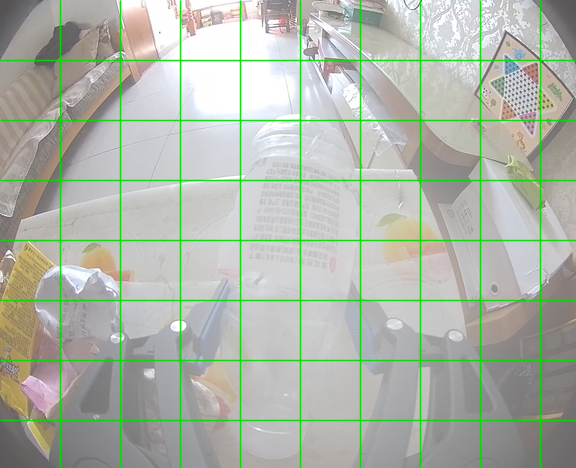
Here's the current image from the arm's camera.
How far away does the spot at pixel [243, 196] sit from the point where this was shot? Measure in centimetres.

9.5

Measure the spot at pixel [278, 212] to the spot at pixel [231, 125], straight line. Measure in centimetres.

94.9

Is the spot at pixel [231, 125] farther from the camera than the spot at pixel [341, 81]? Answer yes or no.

Yes.

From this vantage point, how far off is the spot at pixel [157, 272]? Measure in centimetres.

12.8

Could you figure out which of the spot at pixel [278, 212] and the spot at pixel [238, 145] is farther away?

spot at pixel [238, 145]

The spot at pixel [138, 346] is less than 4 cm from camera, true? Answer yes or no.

No.

